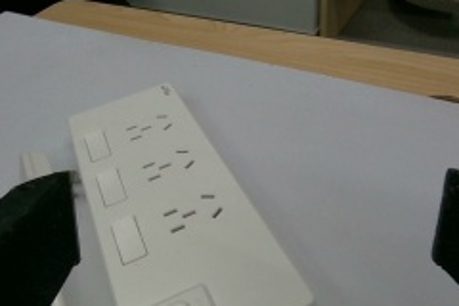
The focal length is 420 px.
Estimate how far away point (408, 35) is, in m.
1.518
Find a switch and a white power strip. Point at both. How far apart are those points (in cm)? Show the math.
Switch: pixel (131, 247), depth ≈ 22.0 cm
White power strip: pixel (213, 293), depth ≈ 19.6 cm
Gap across the image ≈ 4.7 cm
Depth gap = 22.0 - 19.6 = 2.4 cm
Distance = √(gap across the image² + depth gap²) = √(4.7² + 2.4²) = 5.3 cm
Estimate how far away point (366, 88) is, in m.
0.336
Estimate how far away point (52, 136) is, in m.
0.346
